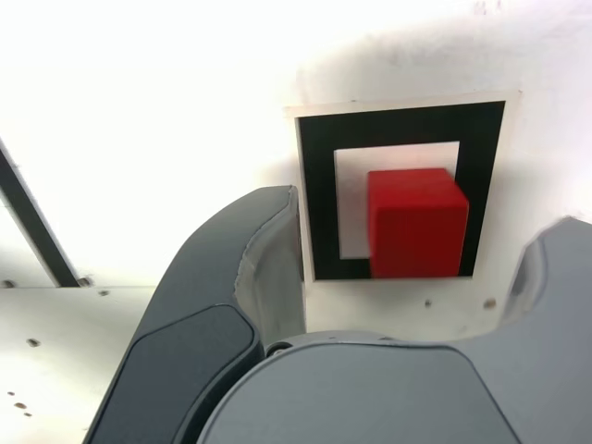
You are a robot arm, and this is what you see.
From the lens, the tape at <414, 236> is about 162mm away.
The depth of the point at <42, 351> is 310mm.
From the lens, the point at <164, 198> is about 213mm away.
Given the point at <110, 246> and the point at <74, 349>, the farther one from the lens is the point at <74, 349>.
